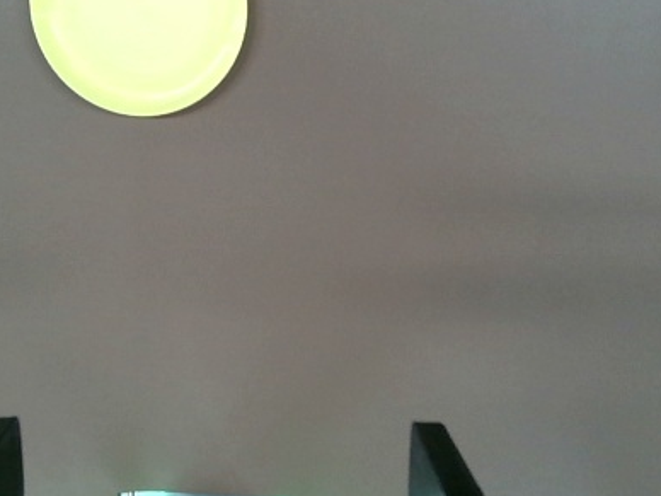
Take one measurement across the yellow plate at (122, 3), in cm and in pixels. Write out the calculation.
True size ≈ 18.6 cm
Edges: (29, 3), (246, 3)
Size in the image = 246 − 29 = 217 px
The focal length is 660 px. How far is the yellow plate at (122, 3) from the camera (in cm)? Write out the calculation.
Depth = focal length × true size ÷ size in the image = 660 × 18.6 ÷ 217 = 56.6 cm
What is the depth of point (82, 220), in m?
0.63
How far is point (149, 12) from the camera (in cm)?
57.6
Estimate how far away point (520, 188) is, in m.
0.61
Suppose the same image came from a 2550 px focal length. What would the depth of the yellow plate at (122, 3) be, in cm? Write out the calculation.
Depth = focal length × true size ÷ size in the image = 2550 × 18.6 ÷ 217 = 218.6 cm
